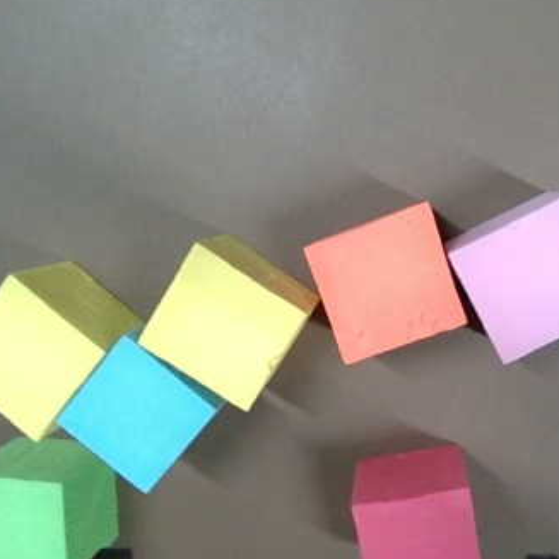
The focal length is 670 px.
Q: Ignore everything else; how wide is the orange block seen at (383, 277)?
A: 6.1 centimeters, roughly.
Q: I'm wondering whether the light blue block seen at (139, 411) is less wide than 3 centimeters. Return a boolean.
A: false
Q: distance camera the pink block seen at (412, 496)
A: 33.3 centimeters or so.
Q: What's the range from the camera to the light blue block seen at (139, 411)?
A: Around 33.0 centimeters.
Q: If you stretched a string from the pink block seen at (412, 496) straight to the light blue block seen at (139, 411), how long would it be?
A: approx 14.3 centimeters
